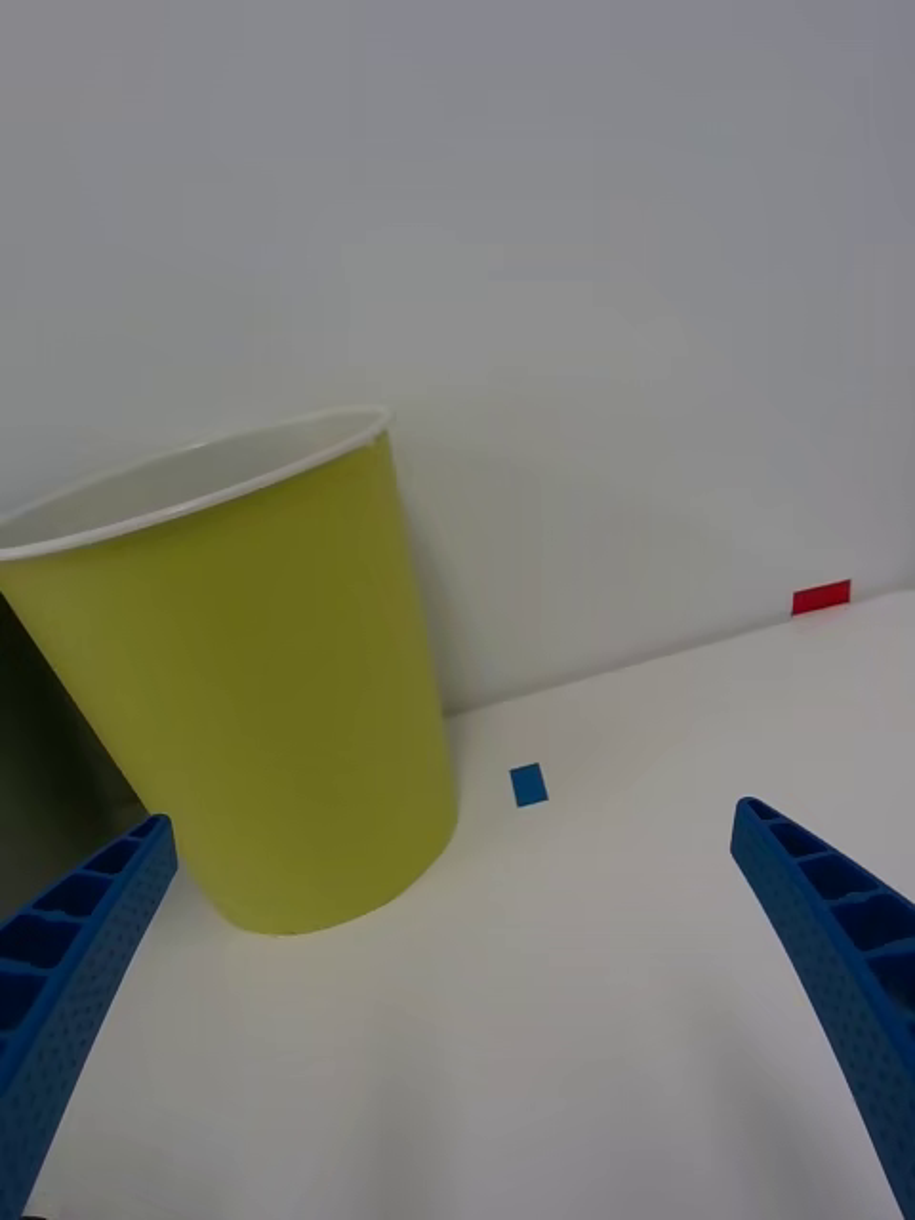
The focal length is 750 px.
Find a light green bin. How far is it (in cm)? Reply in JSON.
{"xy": [269, 706], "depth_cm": 32.6}
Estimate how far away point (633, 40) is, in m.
0.39
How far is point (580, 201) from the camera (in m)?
0.42
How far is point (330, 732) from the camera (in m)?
0.34
